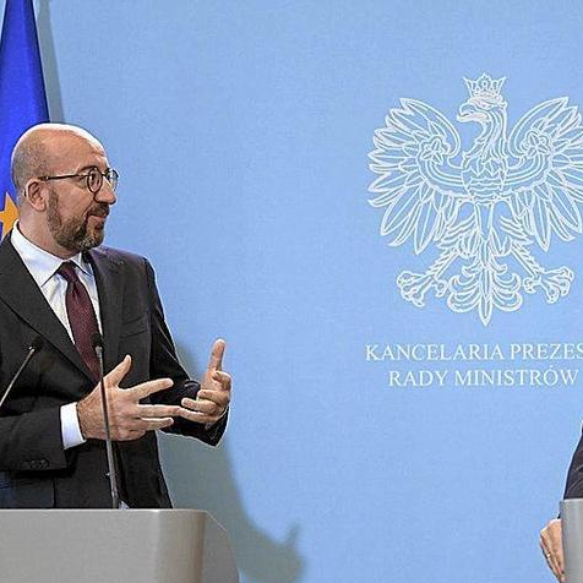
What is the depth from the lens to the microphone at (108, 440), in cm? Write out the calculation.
Edges: (96, 334), (117, 509)
True span across the view ≈ 34.5 cm
Apparent span = √((117 - 96)² + (509 - 334)²) = 176 px
Focal length ≈ 2810 px
Depth = focal length · true span / apparent span = 2810 · 34.5 / 176 = 550.8 cm
